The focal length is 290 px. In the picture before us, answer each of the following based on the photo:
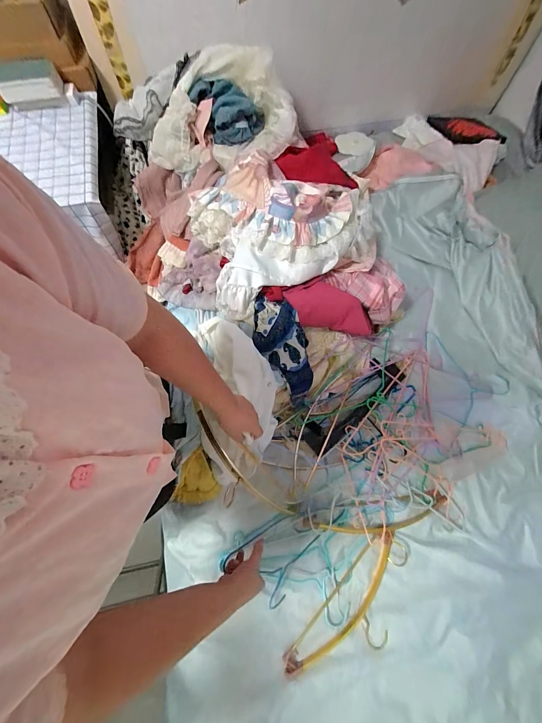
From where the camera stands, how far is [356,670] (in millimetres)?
602

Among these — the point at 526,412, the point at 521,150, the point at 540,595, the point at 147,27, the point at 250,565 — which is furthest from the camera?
the point at 521,150

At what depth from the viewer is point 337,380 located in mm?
829

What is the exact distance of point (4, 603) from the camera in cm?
16.8

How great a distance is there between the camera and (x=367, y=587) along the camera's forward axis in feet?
2.183

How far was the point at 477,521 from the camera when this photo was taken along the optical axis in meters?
0.697

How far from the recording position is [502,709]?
55.2cm

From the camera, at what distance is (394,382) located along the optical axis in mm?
808

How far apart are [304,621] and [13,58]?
1.540m

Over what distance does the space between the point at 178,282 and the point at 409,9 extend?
1.073m

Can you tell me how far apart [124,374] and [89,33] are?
109.5 cm

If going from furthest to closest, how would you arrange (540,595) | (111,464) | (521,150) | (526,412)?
(521,150)
(526,412)
(540,595)
(111,464)

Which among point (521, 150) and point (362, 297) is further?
point (521, 150)

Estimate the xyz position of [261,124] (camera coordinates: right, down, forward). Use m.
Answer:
(-0.026, -0.649, 0.797)

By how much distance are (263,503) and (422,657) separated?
0.445 m

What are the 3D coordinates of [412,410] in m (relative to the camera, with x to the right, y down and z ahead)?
(0.376, 0.130, 0.774)

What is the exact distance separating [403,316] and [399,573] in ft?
2.218

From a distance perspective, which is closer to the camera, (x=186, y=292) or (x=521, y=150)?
(x=186, y=292)

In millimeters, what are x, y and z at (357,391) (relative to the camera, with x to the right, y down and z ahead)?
(249, 88, 839)

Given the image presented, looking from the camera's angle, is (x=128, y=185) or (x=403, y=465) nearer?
(x=403, y=465)

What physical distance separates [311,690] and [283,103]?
1406mm

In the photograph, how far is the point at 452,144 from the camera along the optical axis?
41.91 inches

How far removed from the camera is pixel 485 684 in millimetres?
572
